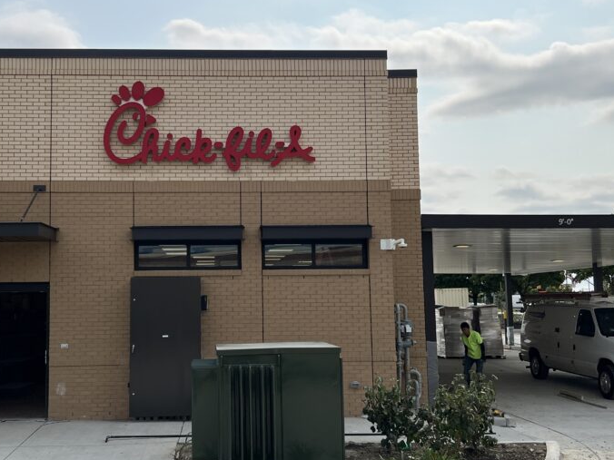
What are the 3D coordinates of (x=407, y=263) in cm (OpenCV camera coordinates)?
(193, 65, 1369)

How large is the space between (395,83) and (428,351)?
5347 mm

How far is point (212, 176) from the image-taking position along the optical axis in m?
12.6

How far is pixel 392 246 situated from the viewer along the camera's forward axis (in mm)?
12715

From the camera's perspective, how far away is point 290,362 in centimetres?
784

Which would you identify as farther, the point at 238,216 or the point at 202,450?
the point at 238,216

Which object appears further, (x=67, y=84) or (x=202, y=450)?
(x=67, y=84)

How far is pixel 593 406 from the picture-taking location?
1464cm

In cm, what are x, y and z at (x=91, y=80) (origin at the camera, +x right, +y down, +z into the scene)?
(-393, -274, 1240)

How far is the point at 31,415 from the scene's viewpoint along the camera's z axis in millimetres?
12161

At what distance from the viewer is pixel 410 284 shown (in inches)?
540

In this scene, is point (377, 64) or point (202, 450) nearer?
point (202, 450)

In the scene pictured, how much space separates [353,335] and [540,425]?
352 centimetres

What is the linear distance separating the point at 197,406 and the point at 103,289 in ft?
15.6

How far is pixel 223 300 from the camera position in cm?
1226

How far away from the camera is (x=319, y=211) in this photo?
12.8 meters

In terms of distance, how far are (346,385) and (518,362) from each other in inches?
565

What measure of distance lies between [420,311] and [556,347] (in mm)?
6532

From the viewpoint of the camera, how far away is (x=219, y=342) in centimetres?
1229

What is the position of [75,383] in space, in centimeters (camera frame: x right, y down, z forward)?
(-402, 267, 1178)

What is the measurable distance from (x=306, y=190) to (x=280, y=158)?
77 cm
